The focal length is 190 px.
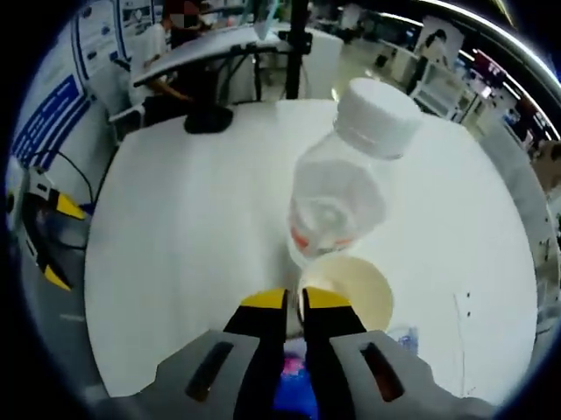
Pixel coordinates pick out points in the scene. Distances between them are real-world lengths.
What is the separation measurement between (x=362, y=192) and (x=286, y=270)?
0.141 m

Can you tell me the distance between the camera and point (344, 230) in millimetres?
93

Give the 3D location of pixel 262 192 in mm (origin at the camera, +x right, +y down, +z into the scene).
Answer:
(-37, -16, 240)

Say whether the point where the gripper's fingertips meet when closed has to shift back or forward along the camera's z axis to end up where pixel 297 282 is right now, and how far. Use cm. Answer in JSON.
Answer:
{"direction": "forward", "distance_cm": 5.7}

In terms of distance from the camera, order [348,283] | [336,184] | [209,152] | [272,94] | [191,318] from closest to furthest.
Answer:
[336,184]
[348,283]
[191,318]
[209,152]
[272,94]

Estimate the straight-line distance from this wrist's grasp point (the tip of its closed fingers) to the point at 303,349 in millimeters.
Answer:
82

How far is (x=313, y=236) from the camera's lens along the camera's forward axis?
0.354 feet

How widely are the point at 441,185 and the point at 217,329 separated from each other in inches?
16.82

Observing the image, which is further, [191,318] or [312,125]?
[312,125]

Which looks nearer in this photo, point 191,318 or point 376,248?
point 191,318

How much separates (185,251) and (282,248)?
0.117 meters

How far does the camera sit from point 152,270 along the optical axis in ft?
0.563

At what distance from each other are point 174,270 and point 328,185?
19.9cm

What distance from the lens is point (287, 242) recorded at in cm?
20.7

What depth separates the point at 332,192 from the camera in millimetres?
84

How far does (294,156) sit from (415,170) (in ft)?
0.740

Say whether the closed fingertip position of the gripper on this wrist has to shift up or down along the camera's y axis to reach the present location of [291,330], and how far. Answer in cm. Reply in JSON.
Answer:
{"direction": "down", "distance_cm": 7.2}

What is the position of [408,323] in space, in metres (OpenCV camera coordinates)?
(0.142, 0.145, 0.157)

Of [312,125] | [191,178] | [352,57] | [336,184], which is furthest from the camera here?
[352,57]

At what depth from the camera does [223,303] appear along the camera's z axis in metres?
0.166

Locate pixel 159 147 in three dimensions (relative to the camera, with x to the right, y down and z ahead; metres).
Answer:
(-0.252, -0.108, 0.277)

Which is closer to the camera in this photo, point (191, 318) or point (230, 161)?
point (191, 318)

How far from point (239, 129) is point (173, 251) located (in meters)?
0.228

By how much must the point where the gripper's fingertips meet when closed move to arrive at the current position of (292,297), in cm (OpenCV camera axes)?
(-1.0, 4.1, 4.8)

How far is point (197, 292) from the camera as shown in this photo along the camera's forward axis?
0.168m

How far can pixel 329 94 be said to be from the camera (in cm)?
168.1

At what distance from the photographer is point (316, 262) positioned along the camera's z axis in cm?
11.5
